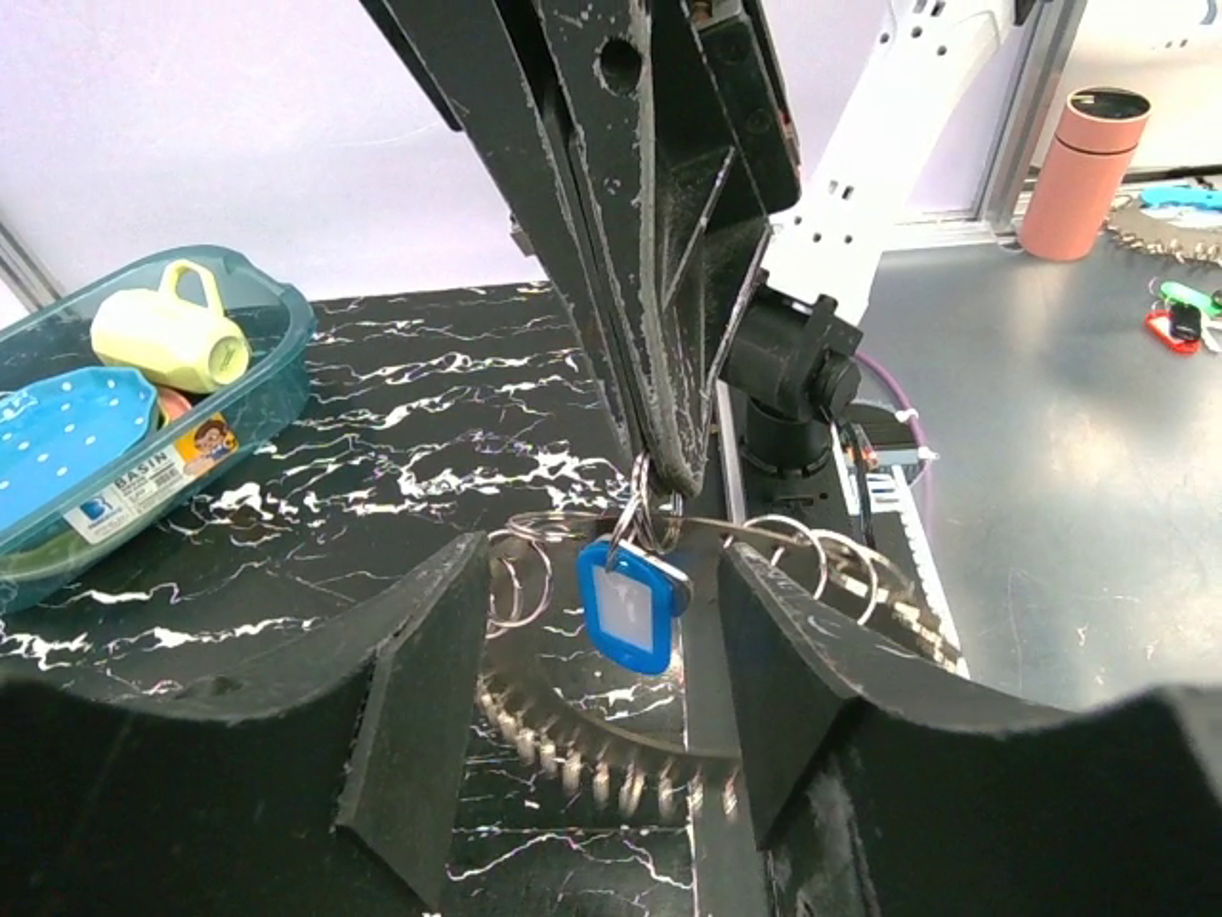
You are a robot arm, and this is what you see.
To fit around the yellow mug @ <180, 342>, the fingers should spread 10 cm.
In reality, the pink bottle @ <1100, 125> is 6 cm wide.
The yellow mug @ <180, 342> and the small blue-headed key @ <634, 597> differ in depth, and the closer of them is the small blue-headed key.
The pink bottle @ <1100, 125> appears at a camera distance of 60 cm.
